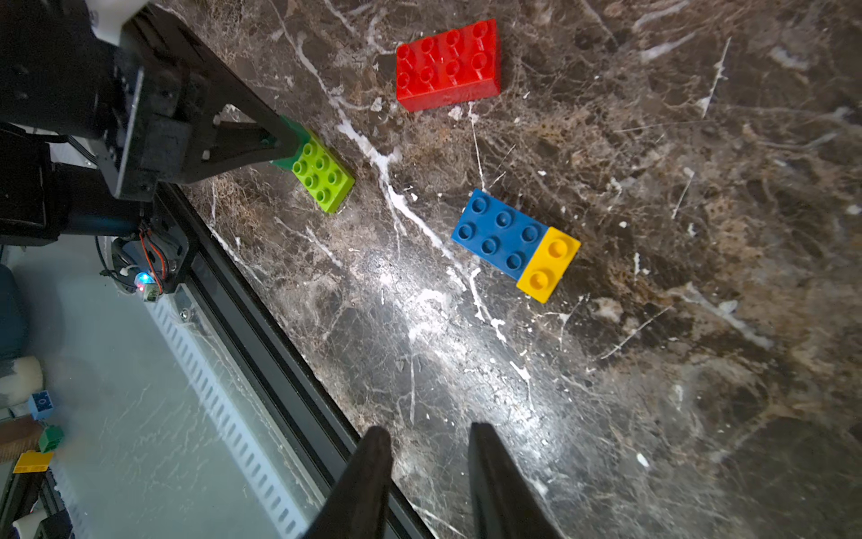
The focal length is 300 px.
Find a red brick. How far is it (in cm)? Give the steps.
Pixel: (447, 61)
Edges: (396, 76), (501, 56)
Apparent size = √((501 − 396)² + (76 − 56)²) = 107 px
True size ≈ 6.4 cm
Distance = focal length × true size ÷ apparent size = 300 × 6.4 ÷ 107 = 17.9 cm
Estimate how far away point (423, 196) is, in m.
0.21
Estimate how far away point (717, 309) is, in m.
0.15
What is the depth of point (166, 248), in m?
0.31
